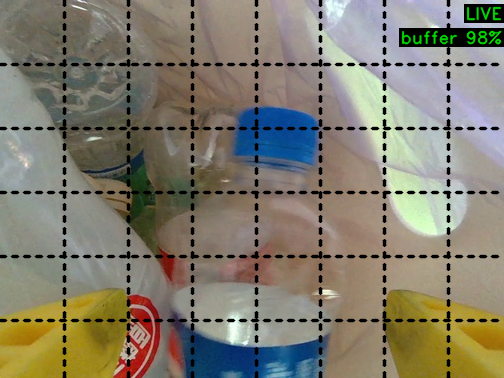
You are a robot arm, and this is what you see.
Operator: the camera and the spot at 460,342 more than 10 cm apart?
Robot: Nope.
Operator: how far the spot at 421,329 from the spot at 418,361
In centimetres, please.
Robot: About 0.9 cm.
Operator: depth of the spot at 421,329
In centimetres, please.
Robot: About 7.4 cm.
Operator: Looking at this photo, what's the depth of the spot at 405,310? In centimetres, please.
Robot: About 8.2 cm.
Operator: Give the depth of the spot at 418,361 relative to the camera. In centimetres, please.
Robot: About 7.5 cm.
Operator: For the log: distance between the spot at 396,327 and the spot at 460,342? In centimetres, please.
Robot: About 2.5 cm.
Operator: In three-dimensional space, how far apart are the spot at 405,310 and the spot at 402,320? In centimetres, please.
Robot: About 0.4 cm.
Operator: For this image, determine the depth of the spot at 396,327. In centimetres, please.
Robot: About 8.6 cm.
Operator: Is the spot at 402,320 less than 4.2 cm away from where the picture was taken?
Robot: Nope.
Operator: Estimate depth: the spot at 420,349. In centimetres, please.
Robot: About 7.4 cm.
